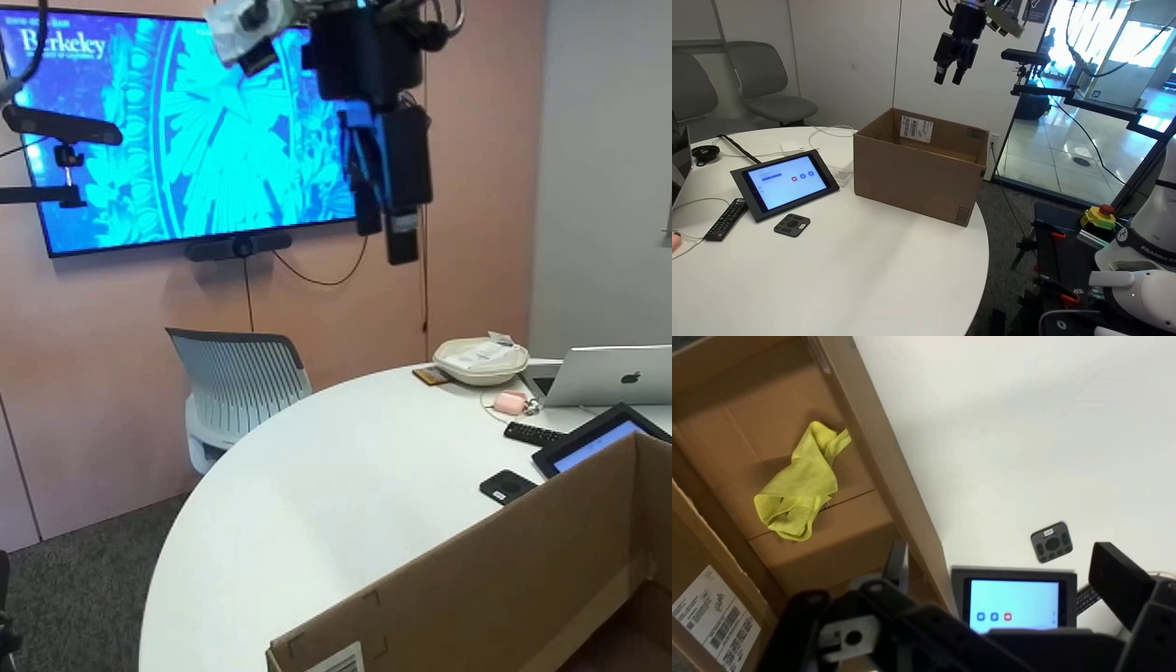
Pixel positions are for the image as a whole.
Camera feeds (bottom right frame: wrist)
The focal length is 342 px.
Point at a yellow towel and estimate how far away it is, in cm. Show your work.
Location: (806, 476)
Endpoints: (774, 531), (833, 430)
Size in pixels = sqrt((833 - 774)^2 + (531 - 430)^2) = 117 px
Actual size ≈ 19.7 cm
Depth = focal length * actual size / size in pixels = 342 * 19.7 / 117 = 57.6 cm
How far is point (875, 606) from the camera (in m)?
0.106
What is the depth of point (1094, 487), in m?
0.724
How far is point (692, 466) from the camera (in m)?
0.602
